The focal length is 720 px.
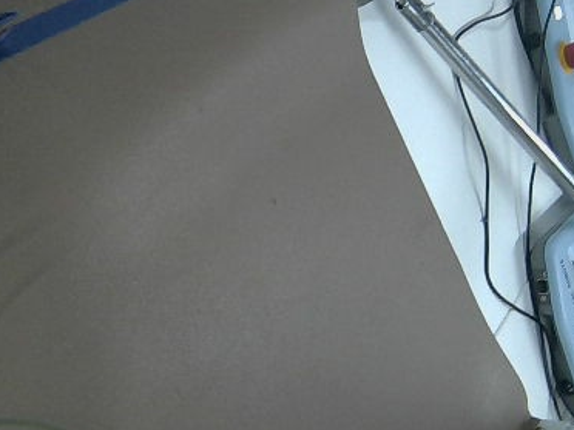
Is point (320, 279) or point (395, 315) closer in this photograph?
point (320, 279)

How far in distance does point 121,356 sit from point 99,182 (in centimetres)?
7.1

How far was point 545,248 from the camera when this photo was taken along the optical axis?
28.56 inches

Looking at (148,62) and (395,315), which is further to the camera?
(395,315)

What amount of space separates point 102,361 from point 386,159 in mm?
212

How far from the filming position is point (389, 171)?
0.42 meters

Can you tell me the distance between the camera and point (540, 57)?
30.90 inches

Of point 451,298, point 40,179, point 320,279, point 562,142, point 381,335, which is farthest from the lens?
point 562,142

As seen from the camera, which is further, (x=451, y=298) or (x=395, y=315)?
(x=451, y=298)

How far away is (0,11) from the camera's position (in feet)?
0.88

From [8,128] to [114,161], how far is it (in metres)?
0.05

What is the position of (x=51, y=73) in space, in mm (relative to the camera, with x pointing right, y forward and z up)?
(-93, 280, 56)

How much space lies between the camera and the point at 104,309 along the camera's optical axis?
284 mm

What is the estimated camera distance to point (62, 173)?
0.28 m

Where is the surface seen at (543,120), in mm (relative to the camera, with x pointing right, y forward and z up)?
(283, 796, 104)

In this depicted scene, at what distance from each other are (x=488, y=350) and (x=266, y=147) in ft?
0.71

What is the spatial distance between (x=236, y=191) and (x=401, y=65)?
336 mm

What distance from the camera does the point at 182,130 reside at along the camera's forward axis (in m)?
0.32

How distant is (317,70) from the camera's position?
0.39 meters

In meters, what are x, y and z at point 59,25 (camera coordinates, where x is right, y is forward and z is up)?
(-0.092, 0.284, 0.076)

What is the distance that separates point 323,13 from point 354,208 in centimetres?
11.0

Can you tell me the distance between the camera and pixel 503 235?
0.71m

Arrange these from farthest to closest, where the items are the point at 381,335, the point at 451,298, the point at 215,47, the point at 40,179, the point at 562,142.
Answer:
the point at 562,142
the point at 451,298
the point at 381,335
the point at 215,47
the point at 40,179
